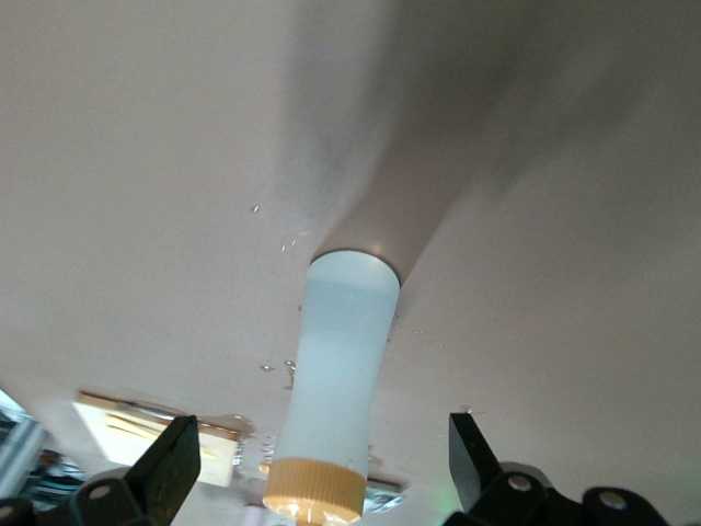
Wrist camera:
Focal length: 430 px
the point at [113, 64] distance to camera ... 218 mm
farther target (the point at [515, 418], the point at [289, 507]) ... the point at [515, 418]
dist the point at [546, 68] to the point at [70, 309] ... 460 mm
the point at [70, 309] distance from lens ... 425 mm
sensor-to-point at [546, 68] distance ... 190 mm
